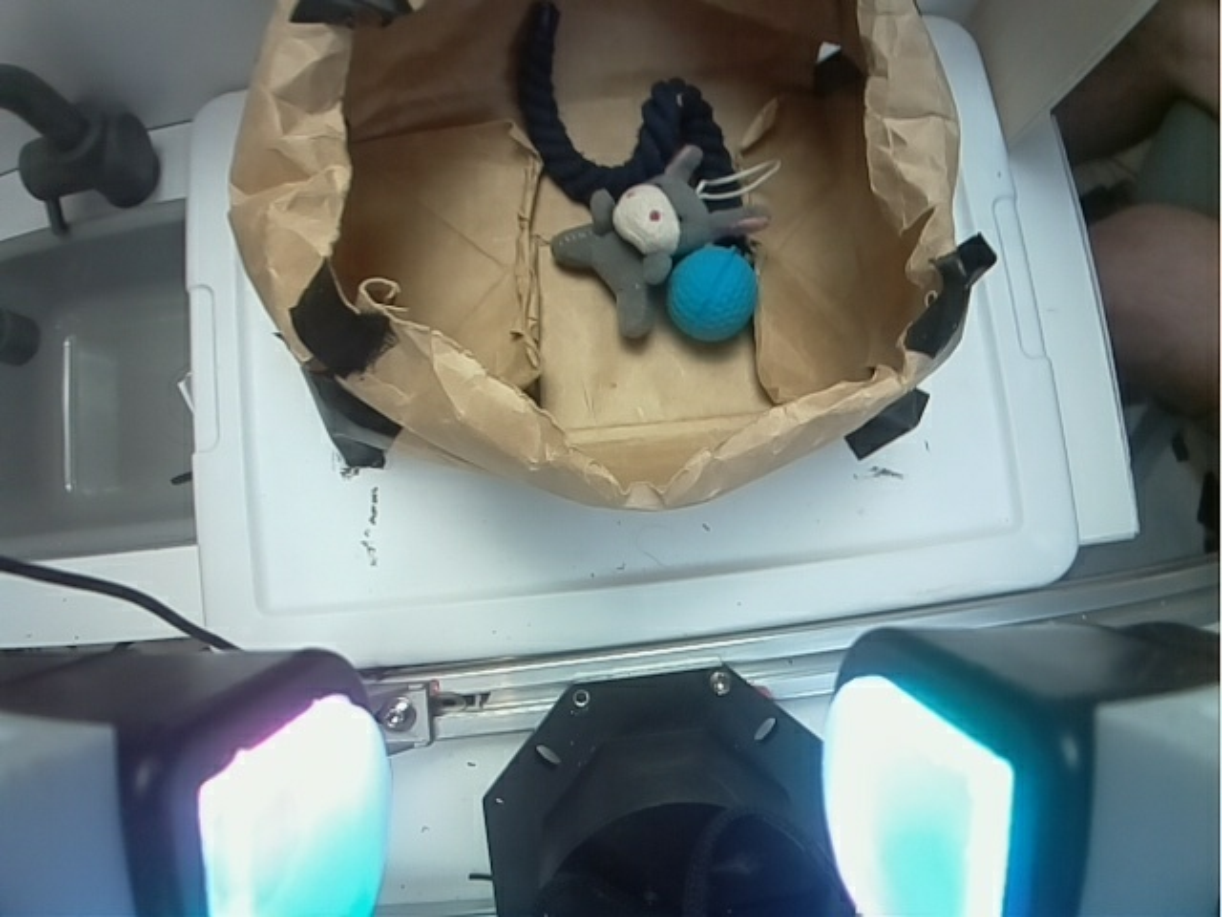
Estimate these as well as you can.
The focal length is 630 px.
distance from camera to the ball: 264 millimeters.
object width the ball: 38 millimeters.
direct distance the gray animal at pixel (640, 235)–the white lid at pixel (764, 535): 143 millimeters.
